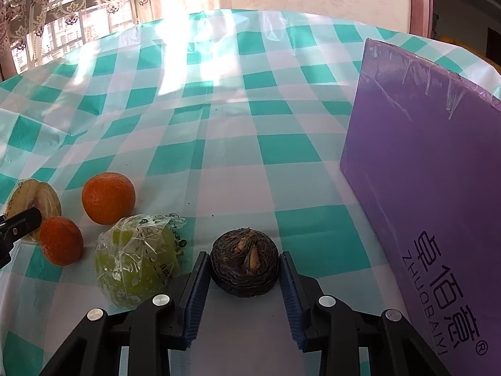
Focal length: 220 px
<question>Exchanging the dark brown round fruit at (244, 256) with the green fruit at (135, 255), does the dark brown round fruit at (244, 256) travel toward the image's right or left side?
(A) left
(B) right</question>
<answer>A</answer>
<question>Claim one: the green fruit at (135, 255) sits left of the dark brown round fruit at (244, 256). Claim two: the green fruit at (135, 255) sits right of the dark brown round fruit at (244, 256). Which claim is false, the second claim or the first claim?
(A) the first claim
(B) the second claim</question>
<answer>B</answer>
